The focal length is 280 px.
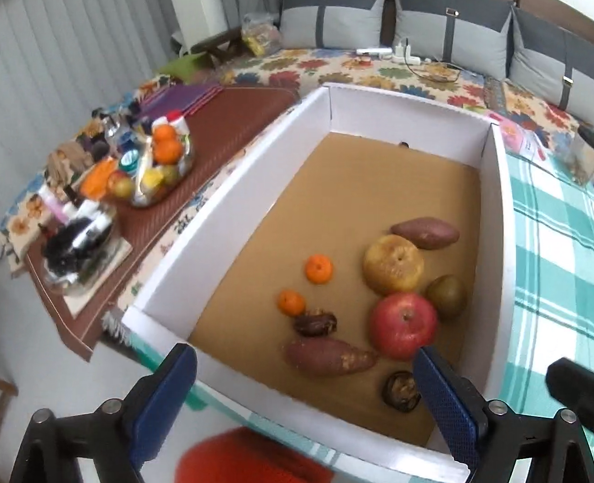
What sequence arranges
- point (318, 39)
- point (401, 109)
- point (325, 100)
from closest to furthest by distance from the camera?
1. point (401, 109)
2. point (325, 100)
3. point (318, 39)

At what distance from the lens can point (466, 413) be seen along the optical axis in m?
0.06

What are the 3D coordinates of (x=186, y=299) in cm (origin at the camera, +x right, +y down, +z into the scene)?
(-12.0, 6.0, 28.5)

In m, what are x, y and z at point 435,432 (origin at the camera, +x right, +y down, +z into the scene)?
(0.130, 0.175, 0.198)

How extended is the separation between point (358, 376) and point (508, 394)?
0.18 meters

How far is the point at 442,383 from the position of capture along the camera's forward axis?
3.04 inches

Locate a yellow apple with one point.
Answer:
[393, 264]

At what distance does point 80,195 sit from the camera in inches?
25.59

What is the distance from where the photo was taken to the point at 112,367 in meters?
1.02

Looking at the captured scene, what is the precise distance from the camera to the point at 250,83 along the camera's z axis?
1044 mm

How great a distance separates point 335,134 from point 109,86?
2.68 meters

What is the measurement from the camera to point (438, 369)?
84 millimetres

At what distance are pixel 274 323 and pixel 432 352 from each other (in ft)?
0.74

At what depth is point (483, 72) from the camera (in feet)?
2.97

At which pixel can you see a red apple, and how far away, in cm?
(403, 325), 23.4 cm

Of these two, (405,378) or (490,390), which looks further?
(405,378)

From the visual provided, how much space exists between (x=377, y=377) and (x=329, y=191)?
0.880ft

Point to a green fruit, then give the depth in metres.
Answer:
(447, 294), 0.257 metres

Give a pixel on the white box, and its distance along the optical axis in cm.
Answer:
(497, 221), 25.5 cm

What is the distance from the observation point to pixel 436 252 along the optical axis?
0.33 m

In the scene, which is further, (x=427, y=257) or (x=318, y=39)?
(x=318, y=39)
